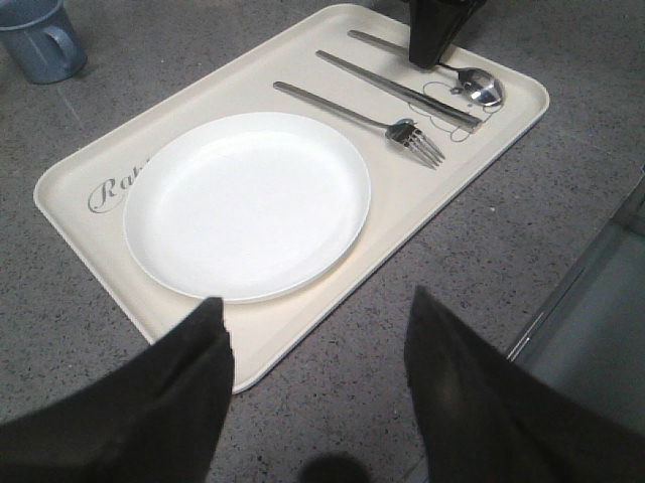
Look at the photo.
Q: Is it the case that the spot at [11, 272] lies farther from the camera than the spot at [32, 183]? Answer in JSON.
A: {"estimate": false}
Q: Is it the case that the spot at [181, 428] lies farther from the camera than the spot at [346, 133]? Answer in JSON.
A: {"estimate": false}
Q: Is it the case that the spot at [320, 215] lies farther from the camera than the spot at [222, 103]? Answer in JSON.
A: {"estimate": false}
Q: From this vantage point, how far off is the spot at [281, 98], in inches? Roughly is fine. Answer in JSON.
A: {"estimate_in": 18}
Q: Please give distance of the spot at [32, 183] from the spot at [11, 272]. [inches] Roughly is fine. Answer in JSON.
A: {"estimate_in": 4}
